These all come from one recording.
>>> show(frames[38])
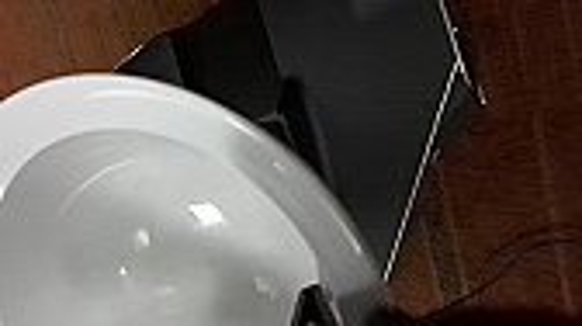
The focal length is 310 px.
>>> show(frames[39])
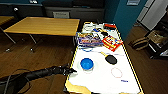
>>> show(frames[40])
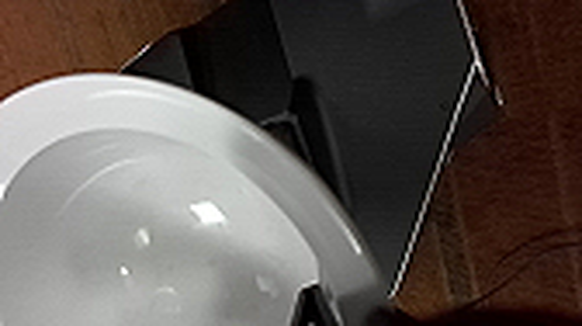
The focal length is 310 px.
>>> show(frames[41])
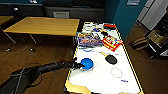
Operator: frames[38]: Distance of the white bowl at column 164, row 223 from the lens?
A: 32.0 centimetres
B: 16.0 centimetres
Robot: B: 16.0 centimetres
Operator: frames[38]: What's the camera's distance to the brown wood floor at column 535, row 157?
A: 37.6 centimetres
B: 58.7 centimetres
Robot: B: 58.7 centimetres
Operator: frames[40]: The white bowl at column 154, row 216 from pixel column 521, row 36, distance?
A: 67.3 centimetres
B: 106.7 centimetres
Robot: A: 67.3 centimetres
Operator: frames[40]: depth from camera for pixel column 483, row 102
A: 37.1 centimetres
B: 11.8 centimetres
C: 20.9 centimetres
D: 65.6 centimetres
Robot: A: 37.1 centimetres
